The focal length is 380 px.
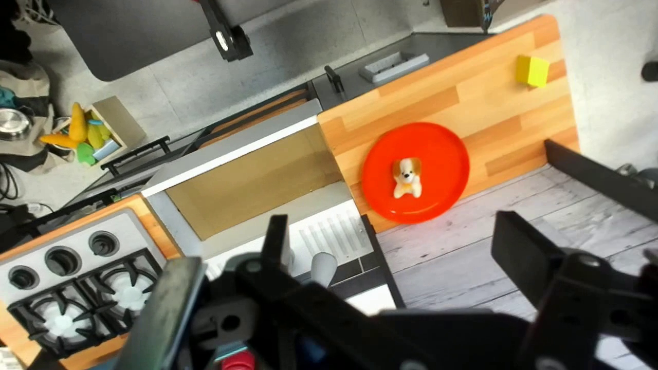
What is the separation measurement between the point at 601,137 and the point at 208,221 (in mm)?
1221

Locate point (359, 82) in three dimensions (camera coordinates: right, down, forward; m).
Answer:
(0.058, -0.198, 0.723)

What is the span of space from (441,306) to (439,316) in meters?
0.427

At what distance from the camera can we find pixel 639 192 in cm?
46.2

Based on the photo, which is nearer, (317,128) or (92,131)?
(317,128)

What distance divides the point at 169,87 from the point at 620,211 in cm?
109.8

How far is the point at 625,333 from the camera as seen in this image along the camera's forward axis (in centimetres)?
11.5

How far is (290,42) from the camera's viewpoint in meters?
1.060

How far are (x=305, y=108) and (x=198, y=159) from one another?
0.213 meters

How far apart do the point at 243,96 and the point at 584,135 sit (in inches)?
42.41

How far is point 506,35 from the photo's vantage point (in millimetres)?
558

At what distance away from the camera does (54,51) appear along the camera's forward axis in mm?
1038

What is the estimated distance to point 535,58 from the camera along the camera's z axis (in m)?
0.546

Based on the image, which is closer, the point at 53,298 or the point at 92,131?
the point at 53,298

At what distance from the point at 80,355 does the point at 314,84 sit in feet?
2.474

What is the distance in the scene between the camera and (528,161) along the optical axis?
62.7cm

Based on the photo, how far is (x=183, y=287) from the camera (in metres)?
0.100

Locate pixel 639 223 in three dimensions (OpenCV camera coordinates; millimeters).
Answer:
(380, 47, 461)

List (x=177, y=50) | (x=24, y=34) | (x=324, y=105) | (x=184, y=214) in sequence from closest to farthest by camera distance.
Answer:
1. (x=177, y=50)
2. (x=324, y=105)
3. (x=184, y=214)
4. (x=24, y=34)

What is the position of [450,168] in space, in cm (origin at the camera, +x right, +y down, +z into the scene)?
(19.9, -2.7, 61.8)

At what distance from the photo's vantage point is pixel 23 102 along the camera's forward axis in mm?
1022

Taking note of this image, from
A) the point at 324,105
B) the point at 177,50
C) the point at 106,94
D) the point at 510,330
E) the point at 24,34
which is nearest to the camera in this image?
the point at 510,330

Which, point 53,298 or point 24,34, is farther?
point 24,34
